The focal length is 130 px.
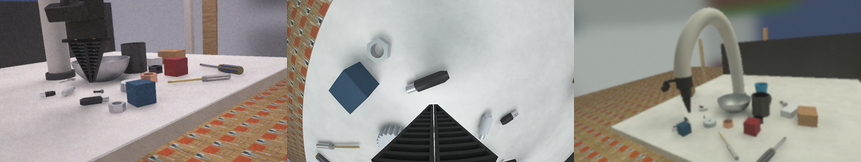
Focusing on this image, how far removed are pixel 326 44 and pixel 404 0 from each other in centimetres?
12.6

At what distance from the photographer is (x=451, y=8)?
134 millimetres

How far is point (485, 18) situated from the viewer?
138 mm

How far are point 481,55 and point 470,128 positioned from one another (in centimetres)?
11.7

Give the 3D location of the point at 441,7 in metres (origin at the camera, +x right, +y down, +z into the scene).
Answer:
(0.013, -0.084, 0.133)

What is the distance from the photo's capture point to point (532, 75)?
16.4cm

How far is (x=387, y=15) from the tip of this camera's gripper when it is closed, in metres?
0.119

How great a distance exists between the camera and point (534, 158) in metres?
0.259

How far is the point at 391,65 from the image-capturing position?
0.157 meters

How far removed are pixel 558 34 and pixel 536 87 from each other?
0.342ft

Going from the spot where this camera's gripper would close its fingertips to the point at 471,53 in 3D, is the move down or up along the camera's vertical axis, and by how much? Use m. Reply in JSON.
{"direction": "up", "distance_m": 0.064}

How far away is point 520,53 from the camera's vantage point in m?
0.152

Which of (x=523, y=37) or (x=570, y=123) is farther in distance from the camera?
(x=570, y=123)

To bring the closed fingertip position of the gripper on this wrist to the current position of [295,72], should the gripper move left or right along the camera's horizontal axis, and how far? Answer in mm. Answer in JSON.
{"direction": "left", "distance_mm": 1335}

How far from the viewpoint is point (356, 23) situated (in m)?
0.136

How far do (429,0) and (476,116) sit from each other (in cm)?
17.0

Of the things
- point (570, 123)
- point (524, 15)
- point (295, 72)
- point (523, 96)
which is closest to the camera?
point (524, 15)

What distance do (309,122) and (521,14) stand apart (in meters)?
0.437

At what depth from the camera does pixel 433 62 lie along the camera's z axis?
6.17 inches

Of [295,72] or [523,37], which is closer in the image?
[523,37]

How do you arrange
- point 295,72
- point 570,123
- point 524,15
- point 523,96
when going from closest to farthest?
point 524,15, point 523,96, point 570,123, point 295,72

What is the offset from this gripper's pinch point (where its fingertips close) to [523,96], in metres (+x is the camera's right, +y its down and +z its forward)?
(0.149, -0.003, 0.043)

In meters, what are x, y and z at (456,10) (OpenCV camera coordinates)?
(0.029, -0.081, 0.135)

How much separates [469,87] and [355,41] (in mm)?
160

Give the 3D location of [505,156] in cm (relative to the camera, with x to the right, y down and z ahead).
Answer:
(17.4, 17.6, 23.5)

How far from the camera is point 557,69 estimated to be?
161 mm
